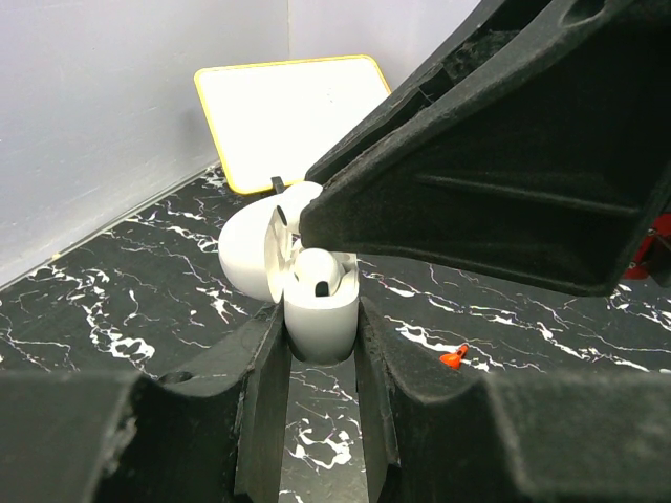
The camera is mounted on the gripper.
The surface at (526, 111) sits 0.087 m from the camera.
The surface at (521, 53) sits 0.080 m from the camera.
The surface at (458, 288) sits 0.432 m from the camera.
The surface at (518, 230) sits 0.104 m from the camera.
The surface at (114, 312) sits 0.398 m from the camera.
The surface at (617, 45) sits 0.075 m from the camera.
